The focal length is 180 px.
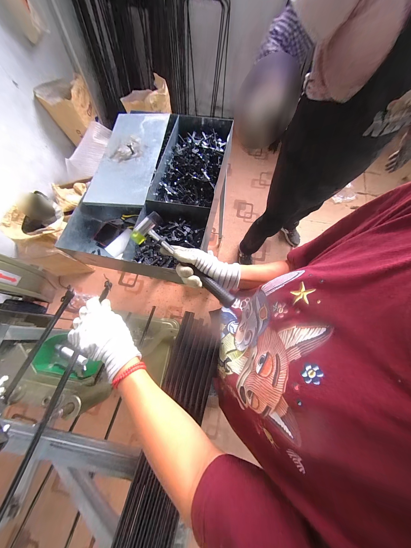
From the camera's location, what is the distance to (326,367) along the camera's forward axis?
5.98 inches

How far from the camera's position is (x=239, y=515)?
0.16 m

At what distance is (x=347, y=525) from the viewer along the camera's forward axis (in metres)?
0.11

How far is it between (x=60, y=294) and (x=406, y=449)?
1.73m

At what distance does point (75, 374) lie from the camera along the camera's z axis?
42.0 cm

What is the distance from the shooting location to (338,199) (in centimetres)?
161.1

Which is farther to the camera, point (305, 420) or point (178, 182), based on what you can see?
point (178, 182)

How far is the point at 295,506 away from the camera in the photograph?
0.441ft

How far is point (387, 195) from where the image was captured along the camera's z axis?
21.7 cm

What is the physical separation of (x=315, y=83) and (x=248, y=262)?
104.5cm

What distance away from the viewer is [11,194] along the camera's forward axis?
139.0 centimetres

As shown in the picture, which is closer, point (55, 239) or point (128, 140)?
point (128, 140)

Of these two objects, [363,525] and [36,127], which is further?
[36,127]

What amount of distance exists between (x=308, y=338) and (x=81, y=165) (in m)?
2.00

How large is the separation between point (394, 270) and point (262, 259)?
4.523 feet

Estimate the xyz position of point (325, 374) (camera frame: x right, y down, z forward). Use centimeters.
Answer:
(10.0, 8.4, 14.9)

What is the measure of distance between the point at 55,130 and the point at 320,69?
191.4 cm

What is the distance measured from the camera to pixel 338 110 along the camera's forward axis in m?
0.48

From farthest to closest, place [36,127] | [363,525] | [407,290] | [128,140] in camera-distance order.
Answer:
[36,127]
[128,140]
[407,290]
[363,525]

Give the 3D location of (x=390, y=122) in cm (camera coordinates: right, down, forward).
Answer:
(50.1, -40.9, 48.3)

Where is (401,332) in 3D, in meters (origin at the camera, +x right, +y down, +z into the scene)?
(0.135, 0.040, 0.123)

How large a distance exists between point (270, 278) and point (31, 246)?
1.40m

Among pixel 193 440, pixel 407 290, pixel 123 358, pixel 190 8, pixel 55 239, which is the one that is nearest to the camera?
pixel 407 290
